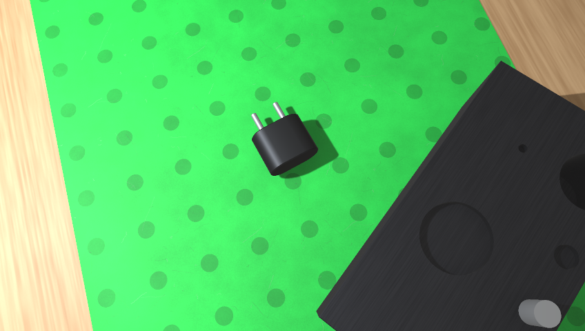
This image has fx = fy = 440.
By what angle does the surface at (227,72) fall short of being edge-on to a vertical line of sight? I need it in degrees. 90
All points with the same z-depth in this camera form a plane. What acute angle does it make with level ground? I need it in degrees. 16
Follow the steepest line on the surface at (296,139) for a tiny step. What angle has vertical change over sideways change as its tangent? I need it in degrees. 3
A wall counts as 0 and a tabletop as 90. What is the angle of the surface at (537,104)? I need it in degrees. 90
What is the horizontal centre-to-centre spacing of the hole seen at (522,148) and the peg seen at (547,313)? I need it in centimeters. 9
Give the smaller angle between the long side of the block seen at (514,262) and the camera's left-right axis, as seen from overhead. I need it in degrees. 53
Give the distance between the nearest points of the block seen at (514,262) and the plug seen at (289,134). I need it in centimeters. 7
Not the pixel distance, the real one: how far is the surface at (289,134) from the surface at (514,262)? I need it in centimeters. 17
